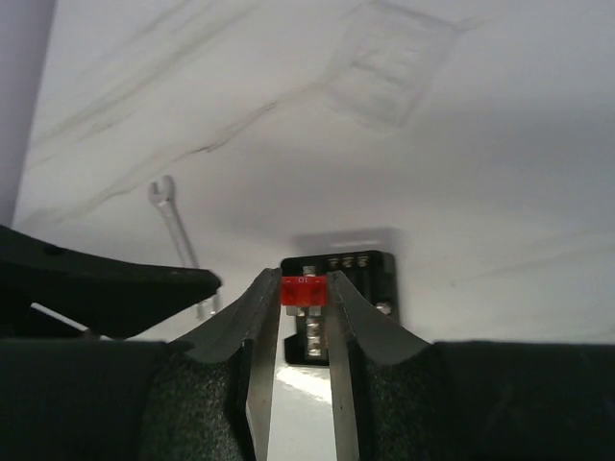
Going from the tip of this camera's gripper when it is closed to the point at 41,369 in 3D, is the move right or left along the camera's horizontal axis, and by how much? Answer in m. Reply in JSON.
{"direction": "left", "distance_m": 0.017}

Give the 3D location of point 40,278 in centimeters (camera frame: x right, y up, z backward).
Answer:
(-12.5, -2.1, -17.3)

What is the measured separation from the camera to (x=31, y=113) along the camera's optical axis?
0.608m

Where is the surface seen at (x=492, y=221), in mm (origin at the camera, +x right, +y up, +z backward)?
(128, 8, -264)

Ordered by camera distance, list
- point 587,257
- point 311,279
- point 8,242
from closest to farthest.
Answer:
point 311,279, point 8,242, point 587,257

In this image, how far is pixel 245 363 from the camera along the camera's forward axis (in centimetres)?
6.9

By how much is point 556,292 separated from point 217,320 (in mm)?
237

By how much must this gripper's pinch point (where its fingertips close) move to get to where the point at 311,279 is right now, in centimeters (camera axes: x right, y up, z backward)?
(0.6, 0.1, 0.5)

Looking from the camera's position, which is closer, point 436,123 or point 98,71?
point 436,123

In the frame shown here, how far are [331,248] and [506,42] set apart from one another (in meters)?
0.201

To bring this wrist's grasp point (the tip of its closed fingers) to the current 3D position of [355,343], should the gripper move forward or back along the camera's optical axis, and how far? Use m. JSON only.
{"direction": "back", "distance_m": 0.071}

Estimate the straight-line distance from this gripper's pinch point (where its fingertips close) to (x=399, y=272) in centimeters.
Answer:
16.1

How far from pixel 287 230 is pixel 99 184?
299mm

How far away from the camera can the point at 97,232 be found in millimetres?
482

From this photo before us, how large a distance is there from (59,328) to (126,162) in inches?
12.25

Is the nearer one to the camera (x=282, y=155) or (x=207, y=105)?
(x=282, y=155)

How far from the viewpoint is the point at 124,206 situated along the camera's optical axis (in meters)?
0.460

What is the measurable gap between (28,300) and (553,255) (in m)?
0.304

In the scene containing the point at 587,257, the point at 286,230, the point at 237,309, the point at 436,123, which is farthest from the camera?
the point at 286,230

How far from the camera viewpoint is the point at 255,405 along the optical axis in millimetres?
83

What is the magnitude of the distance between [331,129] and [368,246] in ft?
0.357

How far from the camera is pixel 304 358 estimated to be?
0.292 metres

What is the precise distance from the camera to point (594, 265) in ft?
0.769

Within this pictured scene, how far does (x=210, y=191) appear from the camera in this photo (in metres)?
0.392

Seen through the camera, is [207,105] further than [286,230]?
Yes

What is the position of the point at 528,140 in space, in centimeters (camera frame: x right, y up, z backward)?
(15.0, 6.4, -25.7)

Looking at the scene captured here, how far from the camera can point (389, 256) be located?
0.918 ft
